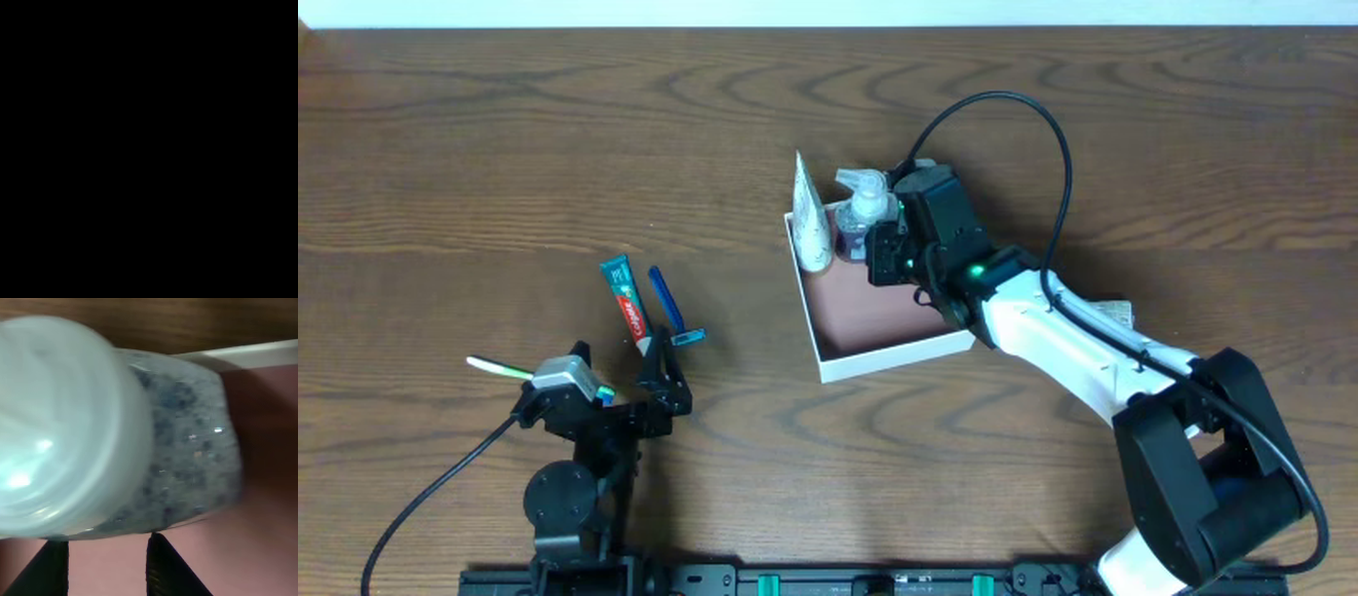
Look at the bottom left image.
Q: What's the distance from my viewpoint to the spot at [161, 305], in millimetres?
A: Estimated at 194mm.
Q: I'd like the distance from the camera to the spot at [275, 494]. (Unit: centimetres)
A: It's 16.5cm away.
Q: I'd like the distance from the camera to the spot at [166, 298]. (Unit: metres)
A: About 0.194m from the camera.
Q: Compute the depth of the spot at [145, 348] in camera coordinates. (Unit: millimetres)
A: Roughly 192mm from the viewpoint.
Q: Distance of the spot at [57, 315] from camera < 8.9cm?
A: No
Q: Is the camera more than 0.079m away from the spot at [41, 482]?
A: No
